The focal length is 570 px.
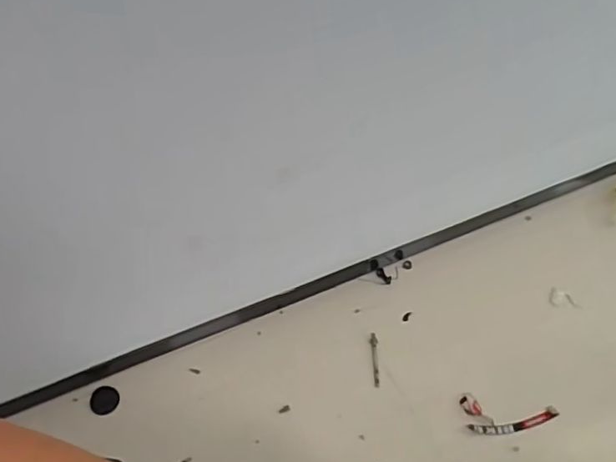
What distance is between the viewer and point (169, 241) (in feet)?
3.019

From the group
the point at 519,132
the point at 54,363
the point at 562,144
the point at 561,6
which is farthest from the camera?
the point at 562,144

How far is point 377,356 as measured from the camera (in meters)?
1.130

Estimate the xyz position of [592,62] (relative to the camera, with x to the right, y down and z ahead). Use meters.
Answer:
(0.501, -0.299, 1.055)

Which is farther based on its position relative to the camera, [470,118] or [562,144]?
[562,144]

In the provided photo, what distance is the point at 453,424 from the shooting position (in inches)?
41.76

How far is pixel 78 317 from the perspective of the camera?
3.138ft

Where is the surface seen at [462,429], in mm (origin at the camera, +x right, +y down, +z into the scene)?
(277, 360, 1056)

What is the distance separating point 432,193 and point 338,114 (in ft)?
1.130

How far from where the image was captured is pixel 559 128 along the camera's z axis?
3.913 ft

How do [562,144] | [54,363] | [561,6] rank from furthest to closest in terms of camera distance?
[562,144] > [54,363] > [561,6]

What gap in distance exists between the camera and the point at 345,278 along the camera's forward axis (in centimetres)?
123.5

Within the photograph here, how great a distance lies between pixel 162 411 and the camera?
107.0cm

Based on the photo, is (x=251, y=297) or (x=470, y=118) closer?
(x=470, y=118)

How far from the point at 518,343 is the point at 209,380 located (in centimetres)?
61.2

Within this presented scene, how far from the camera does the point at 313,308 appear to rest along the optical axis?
1.199 metres

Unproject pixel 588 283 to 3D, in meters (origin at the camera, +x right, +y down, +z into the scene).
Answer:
(0.580, 0.109, 1.237)

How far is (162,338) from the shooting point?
1.070m

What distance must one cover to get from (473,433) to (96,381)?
2.307 feet

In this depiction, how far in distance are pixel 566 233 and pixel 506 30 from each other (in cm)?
59.9

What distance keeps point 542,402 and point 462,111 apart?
55.6 cm

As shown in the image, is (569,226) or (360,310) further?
(569,226)

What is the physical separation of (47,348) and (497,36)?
0.909 m
